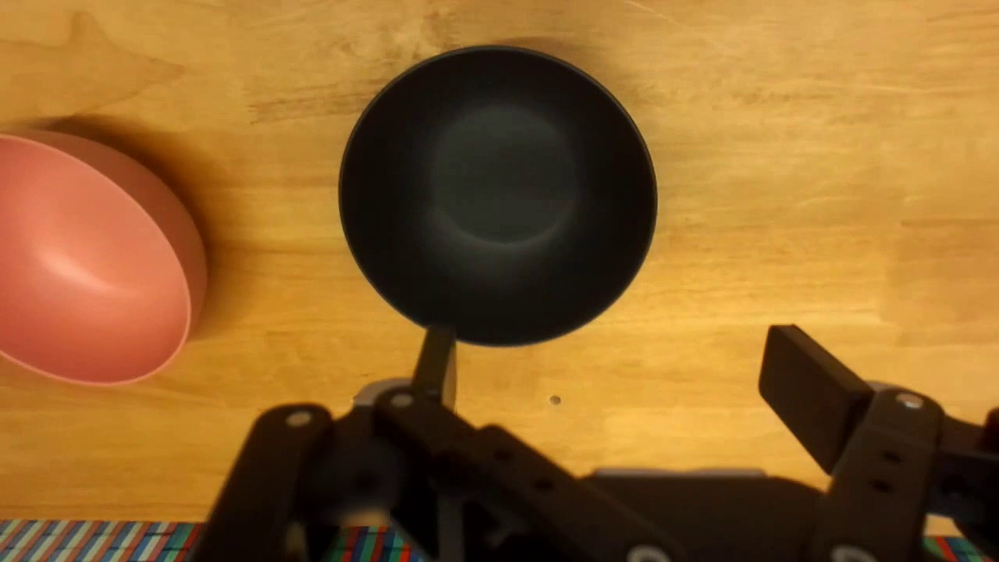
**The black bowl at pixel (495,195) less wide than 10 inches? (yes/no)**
yes

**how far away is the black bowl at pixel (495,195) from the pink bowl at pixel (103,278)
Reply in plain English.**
The distance of the pink bowl at pixel (103,278) from the black bowl at pixel (495,195) is about 11.8 inches.

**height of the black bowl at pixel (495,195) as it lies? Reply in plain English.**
The black bowl at pixel (495,195) stands 2.9 inches high.

